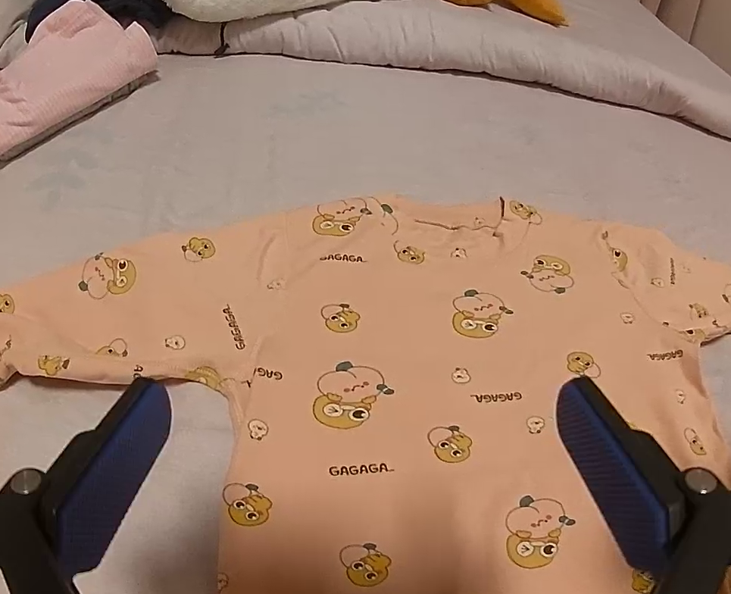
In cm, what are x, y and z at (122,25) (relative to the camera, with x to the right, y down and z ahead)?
(-35.8, -38.4, 52.2)

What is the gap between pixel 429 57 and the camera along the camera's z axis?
1.937 ft

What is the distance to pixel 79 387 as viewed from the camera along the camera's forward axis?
25.7 cm

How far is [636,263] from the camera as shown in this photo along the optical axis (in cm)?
37.8

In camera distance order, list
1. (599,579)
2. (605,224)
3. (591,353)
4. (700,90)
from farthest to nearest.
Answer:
(700,90) > (605,224) > (591,353) > (599,579)

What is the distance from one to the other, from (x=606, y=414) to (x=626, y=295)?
1.028 feet

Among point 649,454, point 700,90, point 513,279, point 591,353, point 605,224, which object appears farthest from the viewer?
point 700,90

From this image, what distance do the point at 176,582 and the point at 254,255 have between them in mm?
237

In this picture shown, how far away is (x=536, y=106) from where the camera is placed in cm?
57.5

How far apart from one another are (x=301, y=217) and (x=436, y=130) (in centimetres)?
22.2

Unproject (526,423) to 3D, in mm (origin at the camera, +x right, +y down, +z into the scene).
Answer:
(101, 82, 276)

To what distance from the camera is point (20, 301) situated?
0.289 meters

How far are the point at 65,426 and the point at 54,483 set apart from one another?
220mm

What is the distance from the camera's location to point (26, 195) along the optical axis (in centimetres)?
36.3

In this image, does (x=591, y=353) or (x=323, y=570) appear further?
(x=591, y=353)

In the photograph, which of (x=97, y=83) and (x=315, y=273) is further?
(x=97, y=83)

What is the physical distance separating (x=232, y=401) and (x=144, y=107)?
40.8 cm

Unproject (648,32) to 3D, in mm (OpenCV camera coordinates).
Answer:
(674, -608, 816)

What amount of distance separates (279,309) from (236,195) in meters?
0.136

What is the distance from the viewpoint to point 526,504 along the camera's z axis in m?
0.239

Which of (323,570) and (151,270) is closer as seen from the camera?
(323,570)

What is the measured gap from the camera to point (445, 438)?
26.5 centimetres

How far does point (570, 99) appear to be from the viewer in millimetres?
608
